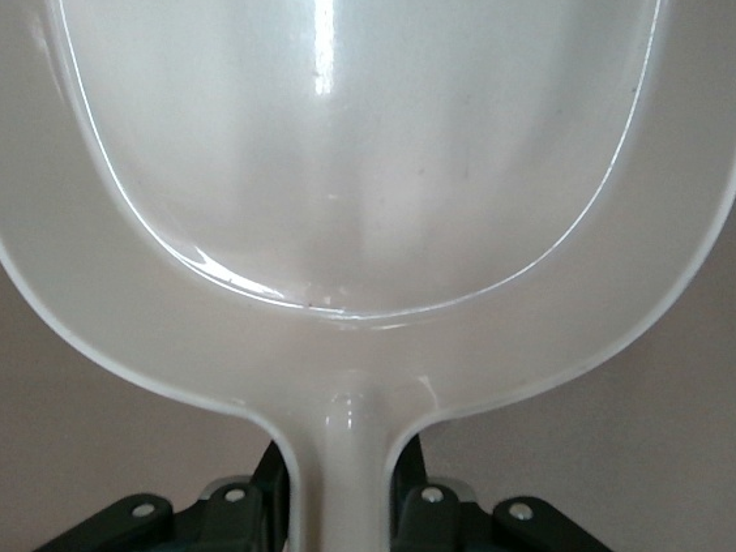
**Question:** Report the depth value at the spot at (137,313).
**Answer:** roughly 163 mm

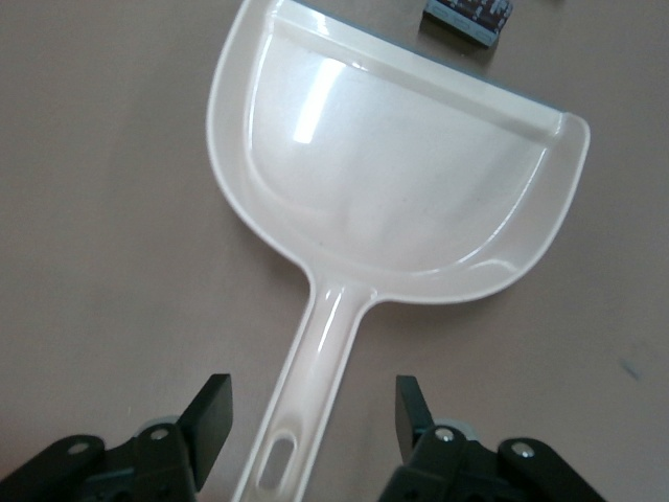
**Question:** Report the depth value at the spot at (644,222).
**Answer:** roughly 289 mm

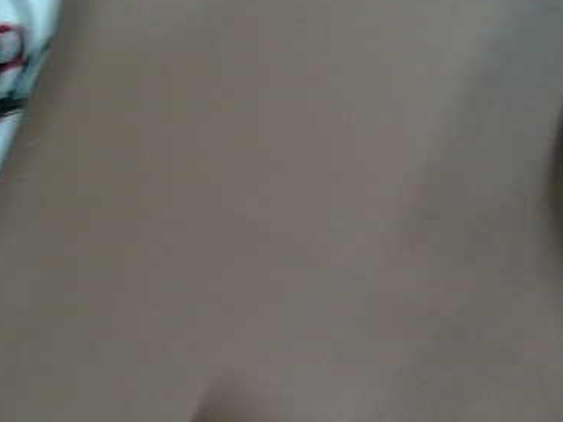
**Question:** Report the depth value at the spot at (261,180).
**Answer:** roughly 399 mm

